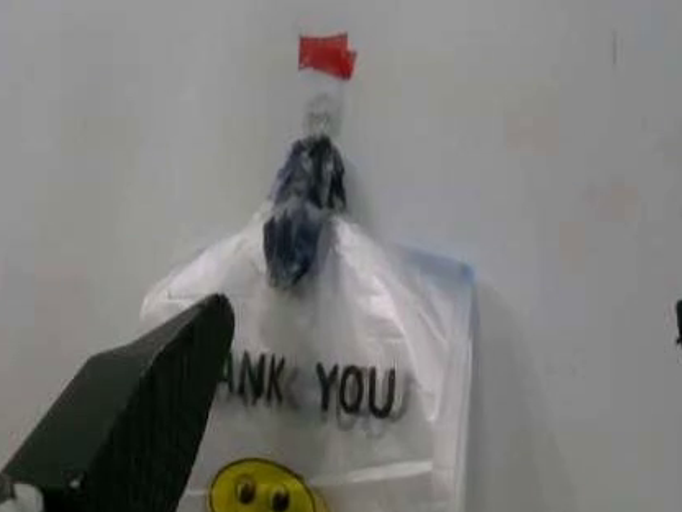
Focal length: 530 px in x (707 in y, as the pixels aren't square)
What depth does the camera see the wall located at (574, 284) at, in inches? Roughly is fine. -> approx. 17 inches
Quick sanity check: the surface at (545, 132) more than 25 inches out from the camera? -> no
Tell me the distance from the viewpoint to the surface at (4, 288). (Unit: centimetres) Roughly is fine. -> approx. 65 centimetres
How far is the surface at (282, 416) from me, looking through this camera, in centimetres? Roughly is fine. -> approx. 46 centimetres
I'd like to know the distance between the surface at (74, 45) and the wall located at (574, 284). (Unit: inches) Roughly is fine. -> approx. 22 inches
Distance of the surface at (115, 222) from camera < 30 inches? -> yes
